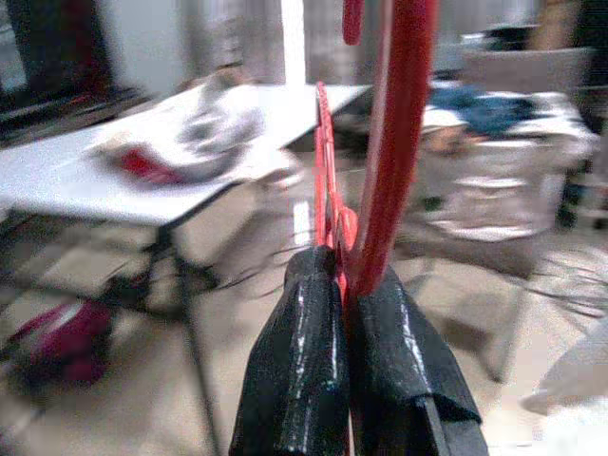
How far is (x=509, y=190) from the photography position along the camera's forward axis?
918 millimetres

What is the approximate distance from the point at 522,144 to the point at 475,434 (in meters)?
0.94

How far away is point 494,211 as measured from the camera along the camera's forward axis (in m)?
0.95

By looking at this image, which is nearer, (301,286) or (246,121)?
(301,286)

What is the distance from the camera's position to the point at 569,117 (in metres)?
0.90

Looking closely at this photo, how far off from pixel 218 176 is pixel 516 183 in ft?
2.25

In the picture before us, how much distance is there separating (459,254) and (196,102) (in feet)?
2.36

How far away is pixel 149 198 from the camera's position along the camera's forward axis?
0.65 m

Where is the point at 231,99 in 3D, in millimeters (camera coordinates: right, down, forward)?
(-134, -229, 678)

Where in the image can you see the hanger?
[394, 142]

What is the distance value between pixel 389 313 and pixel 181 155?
2.165 feet

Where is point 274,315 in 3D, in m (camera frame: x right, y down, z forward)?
(-0.006, 0.016, 0.072)

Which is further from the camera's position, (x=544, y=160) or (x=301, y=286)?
(x=544, y=160)

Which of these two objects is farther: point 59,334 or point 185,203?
point 59,334

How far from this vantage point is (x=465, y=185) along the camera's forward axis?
0.95 m

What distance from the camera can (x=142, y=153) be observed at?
2.176 ft

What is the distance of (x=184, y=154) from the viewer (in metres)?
0.67

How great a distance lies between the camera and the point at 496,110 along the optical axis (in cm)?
88.9
